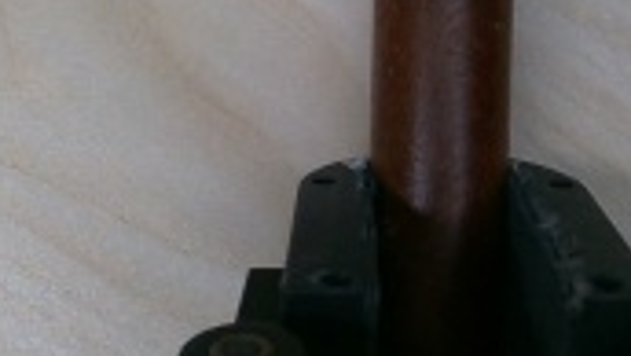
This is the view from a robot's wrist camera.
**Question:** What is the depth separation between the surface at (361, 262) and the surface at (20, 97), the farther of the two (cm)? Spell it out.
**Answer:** Four centimetres

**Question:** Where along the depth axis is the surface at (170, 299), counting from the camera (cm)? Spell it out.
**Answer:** Eleven centimetres

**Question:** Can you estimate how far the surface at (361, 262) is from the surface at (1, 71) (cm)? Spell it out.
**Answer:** Seven centimetres

